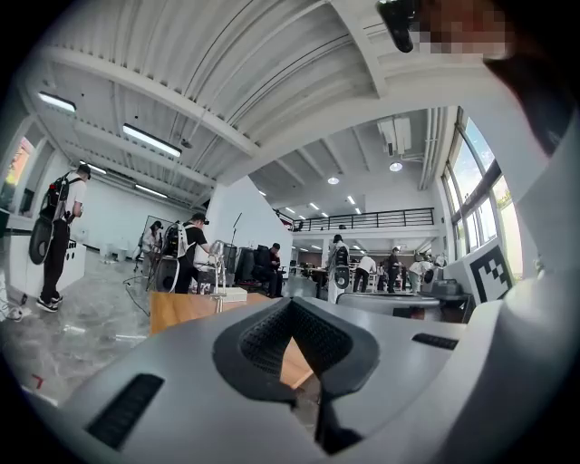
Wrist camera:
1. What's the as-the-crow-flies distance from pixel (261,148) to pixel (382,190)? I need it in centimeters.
704.1 centimeters
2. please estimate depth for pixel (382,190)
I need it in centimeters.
642.6 centimeters
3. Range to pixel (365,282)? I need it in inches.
156.5 inches
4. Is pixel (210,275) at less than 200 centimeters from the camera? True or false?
True
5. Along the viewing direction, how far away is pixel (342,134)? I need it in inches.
203.1 inches
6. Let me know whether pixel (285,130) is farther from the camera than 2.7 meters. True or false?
False
